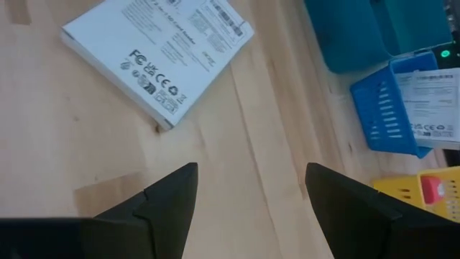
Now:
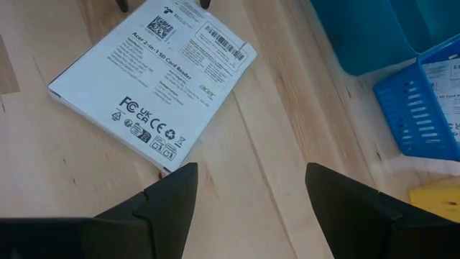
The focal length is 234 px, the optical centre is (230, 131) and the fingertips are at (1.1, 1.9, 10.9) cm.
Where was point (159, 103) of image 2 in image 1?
[165, 61]
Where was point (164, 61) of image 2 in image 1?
[172, 24]
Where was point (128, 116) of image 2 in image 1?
[136, 68]
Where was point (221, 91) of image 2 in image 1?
[220, 60]
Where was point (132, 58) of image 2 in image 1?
[143, 16]
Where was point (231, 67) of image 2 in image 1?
[231, 40]
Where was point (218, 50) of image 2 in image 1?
[220, 23]
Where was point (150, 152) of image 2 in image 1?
[154, 103]
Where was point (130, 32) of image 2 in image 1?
out of view
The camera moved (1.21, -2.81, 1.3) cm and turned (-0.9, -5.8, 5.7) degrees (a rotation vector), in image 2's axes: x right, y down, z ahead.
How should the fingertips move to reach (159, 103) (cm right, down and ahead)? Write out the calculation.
In image 1: (165, 61)
Lens distortion: small
With the camera's turn undone = (165, 61) rotated by (0.9, 5.8, -5.7) degrees = (183, 64)
Shift in y = 64 − 103 = -39 px
Pixels from centre = 64 − 131 = -67 px
Depth = (focal length × move down − pixels from centre × move ahead) ÷ shift = (234 × (-2.81) − (-67) × 1.3) ÷ (-39) = (-657.54 − (-87.1)) ÷ (-39) = -570.44 ÷ (-39) = 14.6 cm
Right of the camera = (x − centre x) × depth ÷ focal length = (159 − 230) × 14.6 ÷ 234 = -4.4 cm
Down from the camera = (y − centre y) × depth ÷ focal length = (103 − 131) × 14.6 ÷ 234 = -1.7 cm
Offset = (right, down, depth) − fingertips = (-4.4, -1.7, 14.6) − (1.1, 1.9, 10.9) = (-5.5, -3.6, 3.7) cm
Between the fingers? no
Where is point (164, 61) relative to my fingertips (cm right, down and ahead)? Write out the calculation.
In image 1: (172, 24)
Lens distortion: small
With the camera's turn undone = (172, 24) rotated by (0.9, 5.8, -5.7) degrees = (186, 27)
Shift in y = 27 − 61 = -34 px
Pixels from centre = 27 − 131 = -104 px
Depth = (focal length × move down − pixels from centre × move ahead) ÷ shift = (234 × (-2.81) − (-104) × 1.3) ÷ (-34) = (-657.54 − (-135.2)) ÷ (-34) = -522.34 ÷ (-34) = 15.4 cm
Right of the camera = (x − centre x) × depth ÷ focal length = (164 − 230) × 15.4 ÷ 234 = -4.3 cm
Down from the camera = (y − centre y) × depth ÷ focal length = (61 − 131) × 15.4 ÷ 234 = -4.6 cm
Offset = (right, down, depth) − fingertips = (-4.3, -4.6, 15.4) − (1.1, 1.9, 10.9) = (-5.4, -6.5, 4.5) cm
Between the fingers? no
